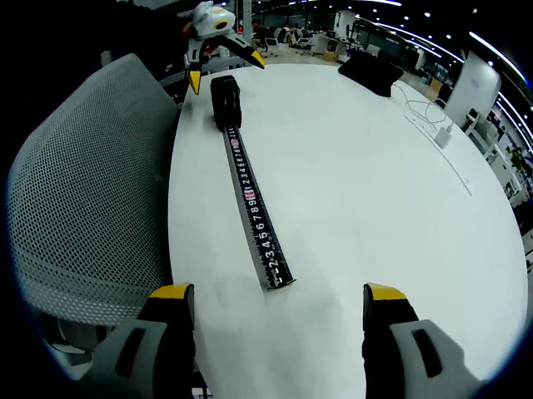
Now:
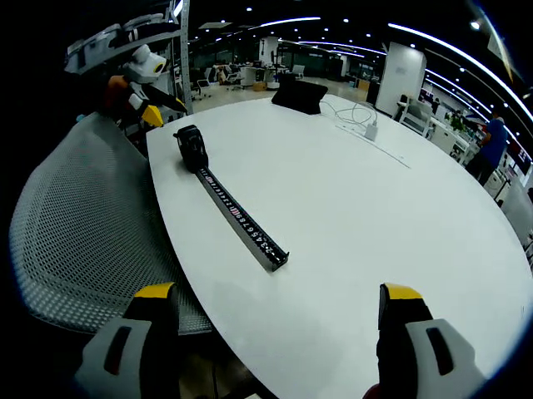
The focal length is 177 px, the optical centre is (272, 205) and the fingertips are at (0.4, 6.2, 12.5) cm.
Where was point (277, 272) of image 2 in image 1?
[274, 293]
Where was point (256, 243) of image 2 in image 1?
[259, 248]
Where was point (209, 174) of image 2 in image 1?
[237, 137]
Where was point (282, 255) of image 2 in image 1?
[287, 277]
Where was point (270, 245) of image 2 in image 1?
[276, 258]
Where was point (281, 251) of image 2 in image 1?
[287, 272]
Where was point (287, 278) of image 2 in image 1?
[285, 304]
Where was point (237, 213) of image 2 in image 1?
[252, 197]
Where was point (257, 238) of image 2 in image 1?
[264, 241]
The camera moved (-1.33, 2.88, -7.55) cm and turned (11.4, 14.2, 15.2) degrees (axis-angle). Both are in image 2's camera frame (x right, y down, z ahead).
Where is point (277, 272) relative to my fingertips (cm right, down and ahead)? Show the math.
Match in image 1: (274, 293)
Lens distortion: small
Corrected for the turn = (274, 293) rotated by (-11.4, -14.2, -15.2) degrees = (259, 346)
Disparity in y = 346 − 272 = 74 px
Pixels from centre = 346 − 205 = 141 px
Depth = (focal length × move down − pixels from centre × move ahead) / disparity = (177 × 2.88 − 141 × (-7.55)) / 74 = (509.76 − (-1064.55)) / 74 = 1574.31 / 74 = 21.3 cm
Right of the camera ≈ 0.6 cm
Down from the camera ≈ 8.5 cm
Offset = (right, down, depth) − fingertips = (0.6, 8.5, 21.3) − (0.4, 6.2, 12.5) = (0.2, 2.3, 8.8) cm
Between the fingers? no
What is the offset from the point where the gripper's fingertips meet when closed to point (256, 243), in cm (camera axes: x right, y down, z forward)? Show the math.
Match in image 1: (259, 248)
Lens distortion: small
Corrected for the turn = (259, 248) rotated by (-11.4, -14.2, -15.2) degrees = (229, 299)
Disparity in y = 299 − 243 = 56 px
Pixels from centre = 299 − 205 = 94 px
Depth = (focal length × move down − pixels from centre × move ahead) / disparity = (177 × 2.88 − 94 × (-7.55)) / 56 = (509.76 − (-709.7)) / 56 = 1219.46 / 56 = 21.8 cm
Right of the camera ≈ -2.1 cm
Down from the camera ≈ 4.8 cm
Offset = (right, down, depth) − fingertips = (-2.1, 4.8, 21.8) − (0.4, 6.2, 12.5) = (-2.5, -1.4, 9.3) cm
Between the fingers? no
